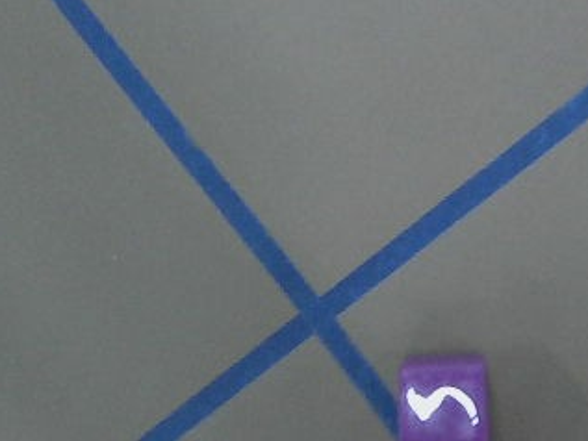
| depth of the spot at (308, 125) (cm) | 33 |
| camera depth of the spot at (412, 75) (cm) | 32 |
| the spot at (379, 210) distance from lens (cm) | 32 |
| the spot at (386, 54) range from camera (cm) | 32 |
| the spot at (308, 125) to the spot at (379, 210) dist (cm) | 4 |
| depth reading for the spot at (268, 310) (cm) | 34 |
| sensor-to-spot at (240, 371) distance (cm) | 34 |
